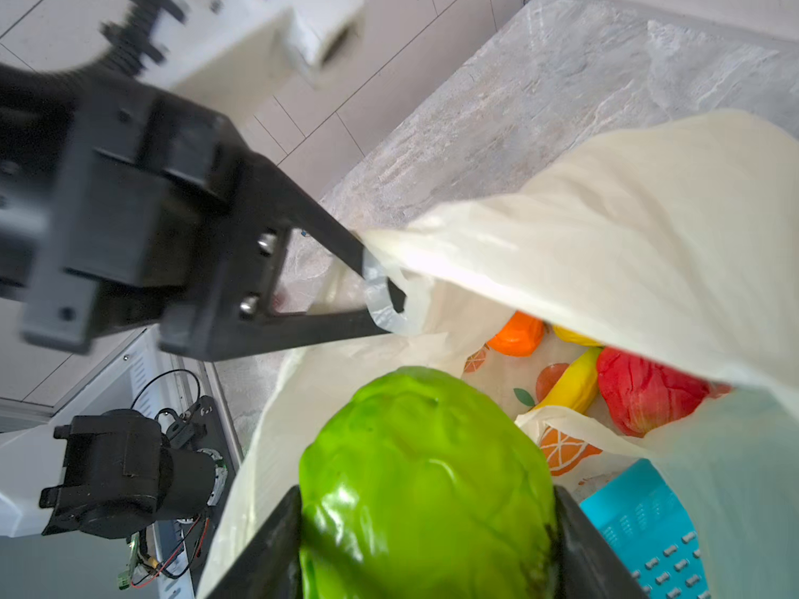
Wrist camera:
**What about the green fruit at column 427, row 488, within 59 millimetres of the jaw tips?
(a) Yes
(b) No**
(a) Yes

